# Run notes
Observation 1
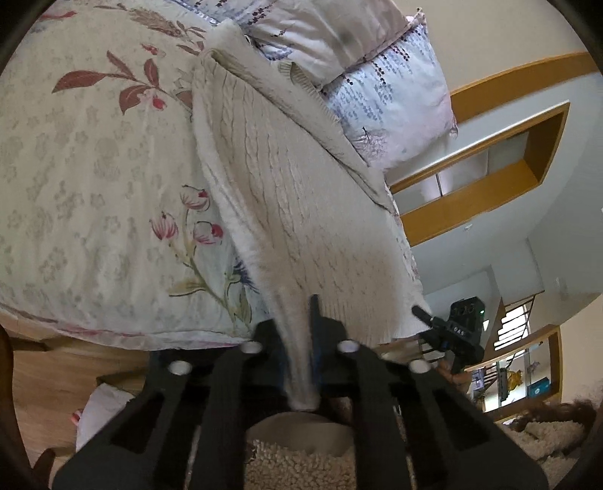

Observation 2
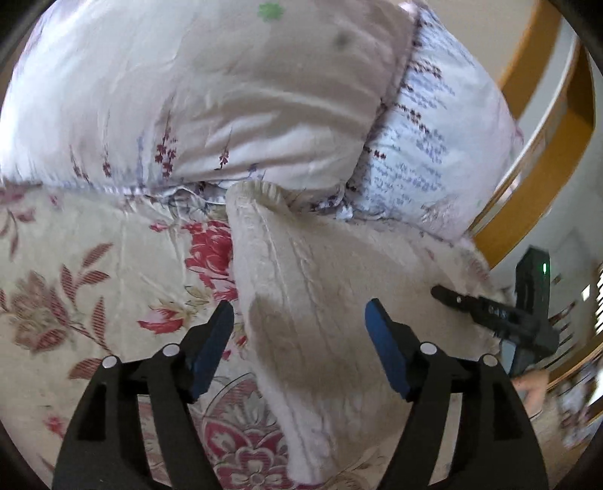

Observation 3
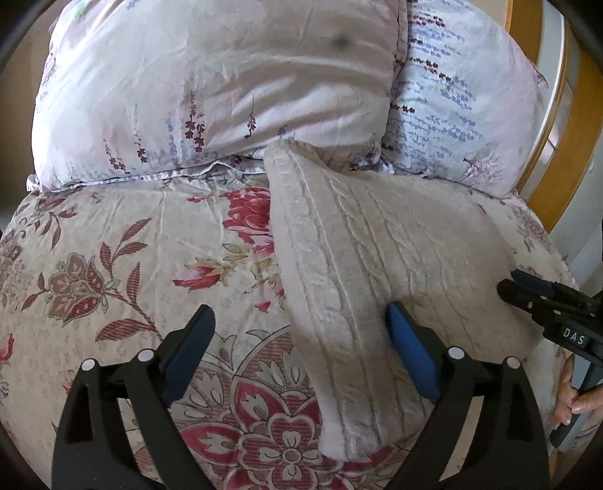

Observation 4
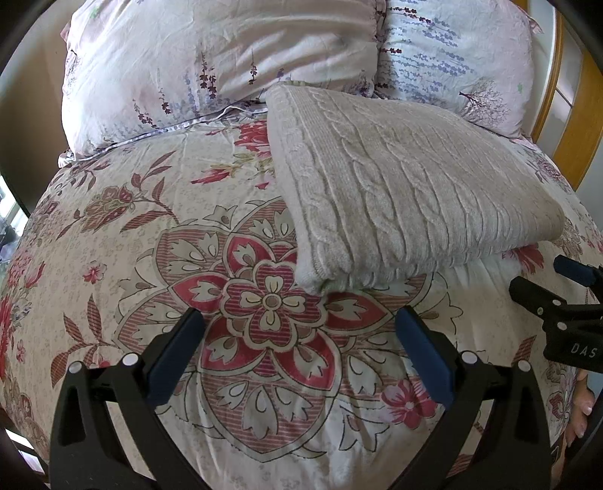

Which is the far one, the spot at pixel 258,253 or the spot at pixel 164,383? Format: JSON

{"answer": "spot at pixel 258,253"}

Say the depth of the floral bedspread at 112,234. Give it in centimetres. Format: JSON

{"answer_cm": 14.8}

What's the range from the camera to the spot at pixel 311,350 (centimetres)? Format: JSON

{"answer_cm": 10.2}

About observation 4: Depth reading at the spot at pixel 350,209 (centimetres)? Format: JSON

{"answer_cm": 10.0}

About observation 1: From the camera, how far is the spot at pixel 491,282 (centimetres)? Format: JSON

{"answer_cm": 368.0}

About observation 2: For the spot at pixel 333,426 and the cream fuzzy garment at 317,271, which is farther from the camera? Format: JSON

{"answer": "cream fuzzy garment at 317,271"}

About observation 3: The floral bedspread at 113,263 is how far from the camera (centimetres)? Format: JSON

{"answer_cm": 14.6}

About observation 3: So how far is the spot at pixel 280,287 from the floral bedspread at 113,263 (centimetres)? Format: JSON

{"answer_cm": 14.2}

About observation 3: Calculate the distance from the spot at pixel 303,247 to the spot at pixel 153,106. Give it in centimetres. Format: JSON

{"answer_cm": 19.2}

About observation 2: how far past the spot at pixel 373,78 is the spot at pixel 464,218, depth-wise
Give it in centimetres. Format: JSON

{"answer_cm": 19.5}

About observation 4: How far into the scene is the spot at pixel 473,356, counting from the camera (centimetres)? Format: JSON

{"answer_cm": 6.0}

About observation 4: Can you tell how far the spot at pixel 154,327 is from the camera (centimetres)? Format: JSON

{"answer_cm": 10.6}

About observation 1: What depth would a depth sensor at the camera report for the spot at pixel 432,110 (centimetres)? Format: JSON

{"answer_cm": 50.8}

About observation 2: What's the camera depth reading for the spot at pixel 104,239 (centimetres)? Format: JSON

{"answer_cm": 15.6}

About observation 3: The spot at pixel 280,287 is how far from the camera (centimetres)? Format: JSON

{"answer_cm": 15.9}

